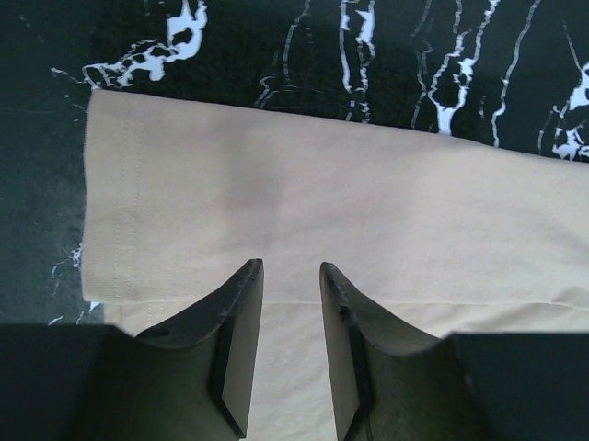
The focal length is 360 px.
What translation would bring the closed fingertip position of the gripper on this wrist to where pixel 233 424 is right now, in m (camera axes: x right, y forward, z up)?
(-0.015, -0.052, -0.035)

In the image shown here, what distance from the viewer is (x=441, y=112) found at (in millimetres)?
209

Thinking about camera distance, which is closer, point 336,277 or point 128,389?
point 128,389

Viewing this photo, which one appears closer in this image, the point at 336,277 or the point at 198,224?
the point at 336,277

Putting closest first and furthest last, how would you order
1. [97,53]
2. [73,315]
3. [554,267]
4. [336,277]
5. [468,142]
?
[336,277], [97,53], [73,315], [468,142], [554,267]

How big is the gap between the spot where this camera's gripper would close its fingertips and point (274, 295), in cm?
7.4

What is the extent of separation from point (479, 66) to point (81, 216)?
0.235 m

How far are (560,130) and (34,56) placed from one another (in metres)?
0.299

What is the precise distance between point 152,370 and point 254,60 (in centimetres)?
16.7

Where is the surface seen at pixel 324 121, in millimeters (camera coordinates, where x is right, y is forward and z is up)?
(16, 195, 56)

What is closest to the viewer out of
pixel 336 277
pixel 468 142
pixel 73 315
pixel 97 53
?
pixel 336 277

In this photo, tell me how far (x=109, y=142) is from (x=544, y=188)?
0.881ft

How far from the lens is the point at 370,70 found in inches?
7.61

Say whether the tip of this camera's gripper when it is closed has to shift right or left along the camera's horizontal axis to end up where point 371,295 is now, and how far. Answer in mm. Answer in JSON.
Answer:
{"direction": "right", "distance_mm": 51}

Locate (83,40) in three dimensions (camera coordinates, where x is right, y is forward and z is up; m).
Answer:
(-0.096, 0.161, 0.083)

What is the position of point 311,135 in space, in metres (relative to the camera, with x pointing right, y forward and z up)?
(0.009, 0.196, 0.048)

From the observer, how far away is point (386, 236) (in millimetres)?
224

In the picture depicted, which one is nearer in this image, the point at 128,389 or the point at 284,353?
the point at 128,389

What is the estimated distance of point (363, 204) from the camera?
8.45 inches

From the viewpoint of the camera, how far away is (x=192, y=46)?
0.561 ft

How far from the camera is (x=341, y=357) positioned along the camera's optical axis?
102 millimetres

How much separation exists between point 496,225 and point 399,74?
0.401 ft

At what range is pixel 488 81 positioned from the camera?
0.210m

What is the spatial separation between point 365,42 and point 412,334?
0.165 metres

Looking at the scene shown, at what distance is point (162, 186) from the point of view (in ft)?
0.612

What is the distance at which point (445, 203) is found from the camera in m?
0.227

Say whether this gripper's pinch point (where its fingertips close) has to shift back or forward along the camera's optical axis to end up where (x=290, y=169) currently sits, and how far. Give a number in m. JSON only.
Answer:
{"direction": "forward", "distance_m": 0.049}
